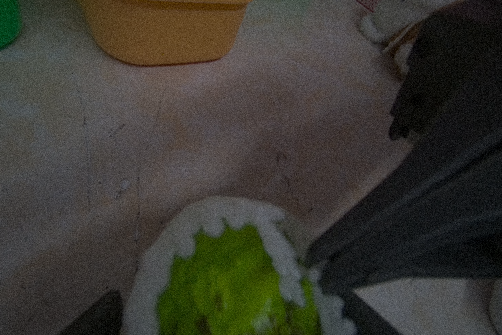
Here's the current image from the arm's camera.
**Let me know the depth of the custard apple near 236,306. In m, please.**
0.064 meters

